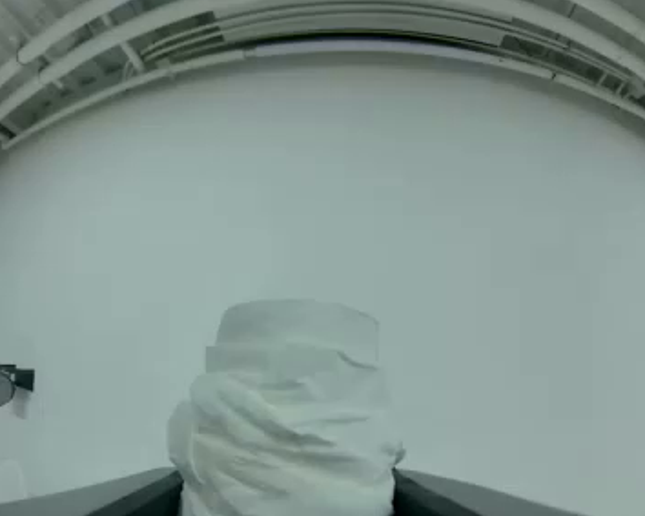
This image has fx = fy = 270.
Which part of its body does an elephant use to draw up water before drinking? An elephant uses its trunk to draw up water, which it then releases into its mouth.
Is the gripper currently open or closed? Open, around an object
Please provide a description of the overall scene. A white, roughly cylindrical object with a wrinkled outer layer stands at the bottom centre, between the parts of the gripper. Behind it is a large, plain, pale wall, with pipes and beams running along the ceiling above. A small dark object is partly visible at the left edge.
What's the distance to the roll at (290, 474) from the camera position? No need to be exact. About 6 centimetres.
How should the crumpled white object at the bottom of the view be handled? It should be held with gentle, even pressure from both sides, as its loose, wrinkled outer layer could tear or slip.
